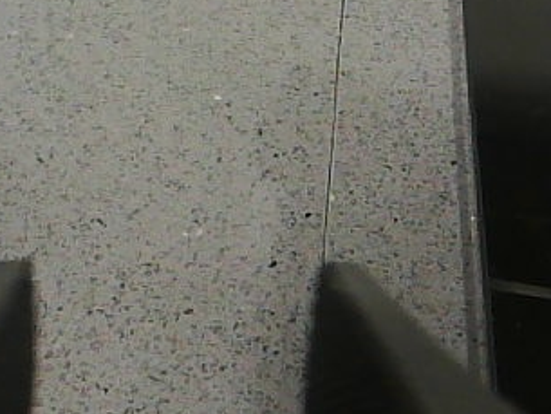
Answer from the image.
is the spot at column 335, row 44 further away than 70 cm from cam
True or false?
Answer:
false
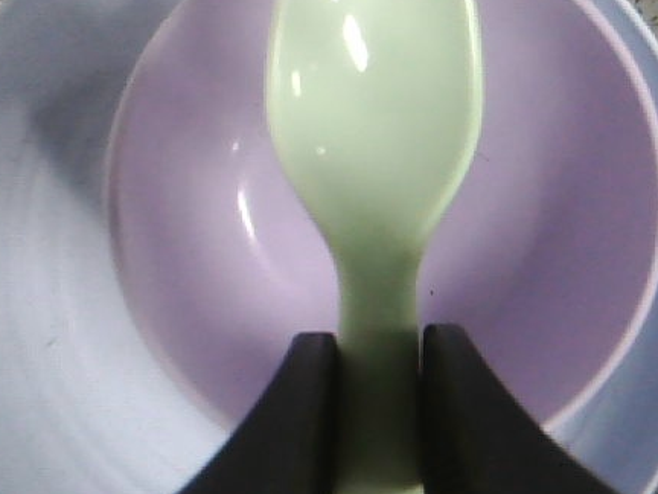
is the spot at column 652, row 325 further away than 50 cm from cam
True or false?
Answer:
false
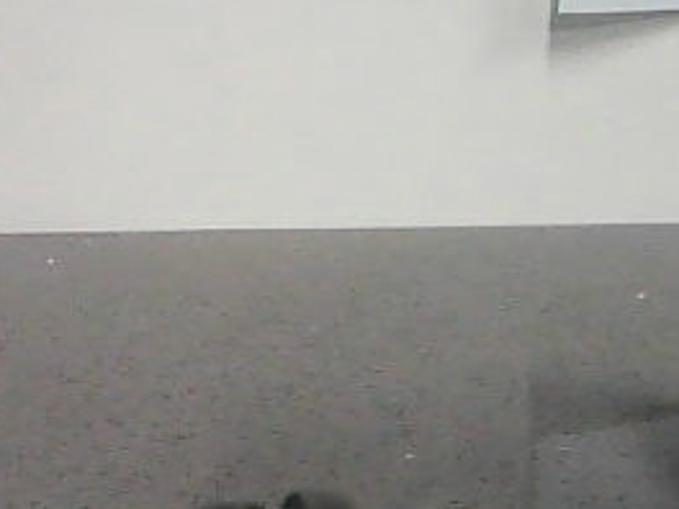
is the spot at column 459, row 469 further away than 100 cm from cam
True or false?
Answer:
false
